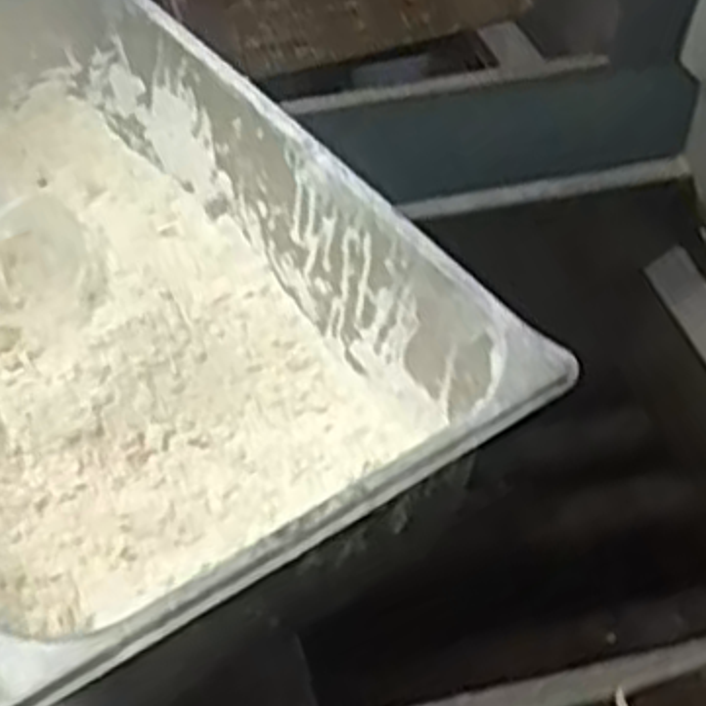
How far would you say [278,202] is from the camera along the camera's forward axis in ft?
2.493

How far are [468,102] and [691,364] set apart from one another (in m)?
0.272

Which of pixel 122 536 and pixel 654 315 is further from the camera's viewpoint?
pixel 654 315

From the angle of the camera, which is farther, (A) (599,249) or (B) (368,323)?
(A) (599,249)

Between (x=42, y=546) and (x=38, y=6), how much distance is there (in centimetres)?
38.5

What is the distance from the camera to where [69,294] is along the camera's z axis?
76.6cm

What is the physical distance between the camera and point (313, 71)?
99.4cm

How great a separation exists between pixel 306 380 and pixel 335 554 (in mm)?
190

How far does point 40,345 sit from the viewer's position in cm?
74.5

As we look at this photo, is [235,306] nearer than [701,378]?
Yes

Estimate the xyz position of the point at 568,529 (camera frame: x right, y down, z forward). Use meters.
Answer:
(0.168, 0.137, 1.015)

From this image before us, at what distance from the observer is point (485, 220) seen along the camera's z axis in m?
0.914

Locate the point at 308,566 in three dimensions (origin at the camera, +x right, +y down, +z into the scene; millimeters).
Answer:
(-22, 97, 583)

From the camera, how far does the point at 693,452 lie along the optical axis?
3.345ft

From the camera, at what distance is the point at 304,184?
28.59 inches

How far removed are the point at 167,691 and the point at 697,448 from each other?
544 mm

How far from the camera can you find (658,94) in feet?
3.328

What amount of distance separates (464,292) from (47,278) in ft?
0.923

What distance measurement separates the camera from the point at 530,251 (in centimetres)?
94.5

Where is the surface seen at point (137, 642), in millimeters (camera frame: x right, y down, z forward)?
(-88, 117, 508)

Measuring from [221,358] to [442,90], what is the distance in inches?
14.16

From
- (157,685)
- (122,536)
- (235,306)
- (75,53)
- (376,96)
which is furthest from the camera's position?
(376,96)

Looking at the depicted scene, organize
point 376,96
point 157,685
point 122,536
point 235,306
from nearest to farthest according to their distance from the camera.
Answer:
point 157,685, point 122,536, point 235,306, point 376,96
